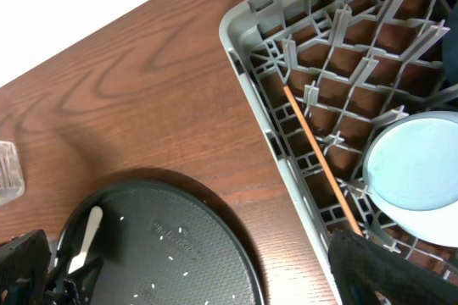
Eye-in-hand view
What forward advance puts the fingertips level with the white bowl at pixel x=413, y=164? Reply in plain English.
That'd be 13.3 cm.
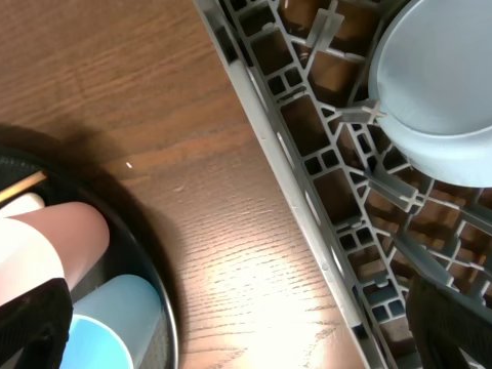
What forward advance puts the fingertips level with the cup at pixel x=41, y=245? Reply in plain English.
That'd be 11.4 cm.
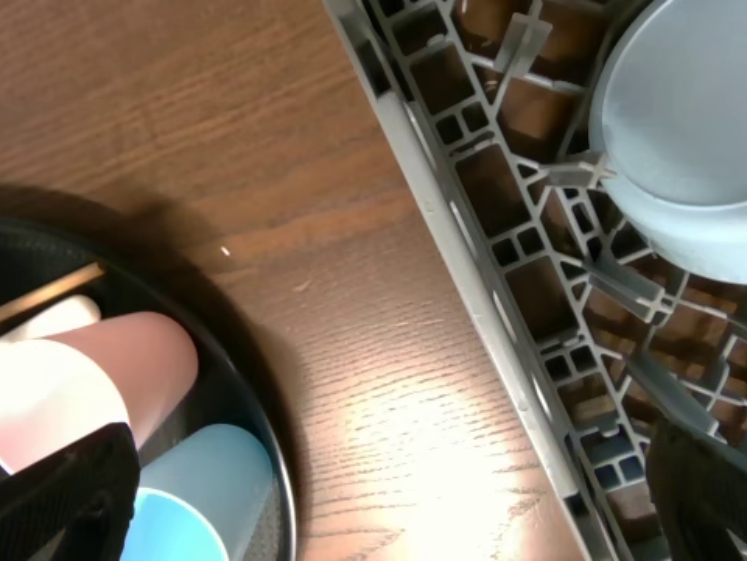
What forward advance puts the fingertips level with the pink cup? Reply in plain English.
That'd be 11.5 cm.
